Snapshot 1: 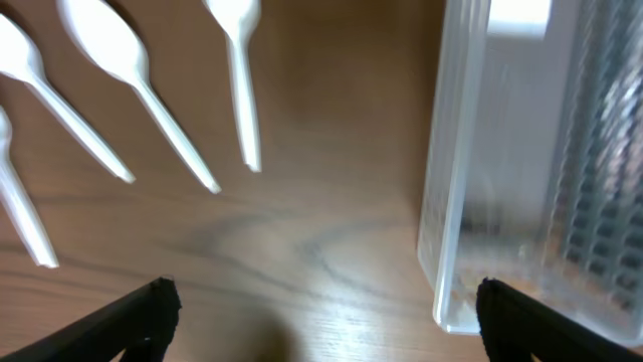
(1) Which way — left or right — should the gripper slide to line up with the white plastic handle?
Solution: left
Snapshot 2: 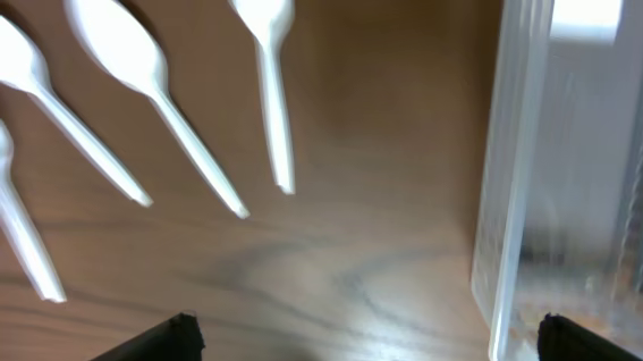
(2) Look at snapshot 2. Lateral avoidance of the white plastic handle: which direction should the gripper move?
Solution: right
